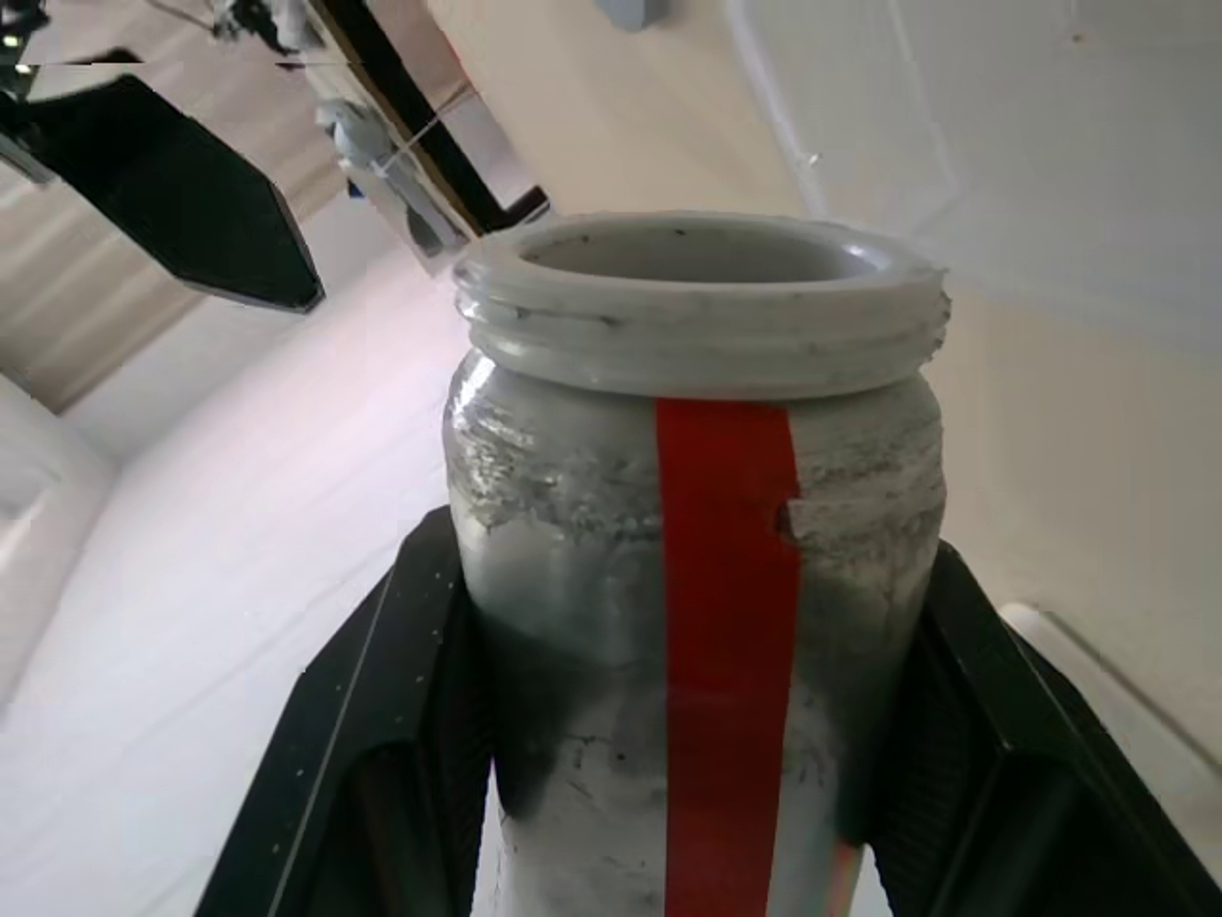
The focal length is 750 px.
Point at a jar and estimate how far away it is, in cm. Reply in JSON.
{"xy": [634, 339], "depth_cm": 5.6}
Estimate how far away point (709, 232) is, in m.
0.077
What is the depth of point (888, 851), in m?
0.073
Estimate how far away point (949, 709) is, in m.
0.062
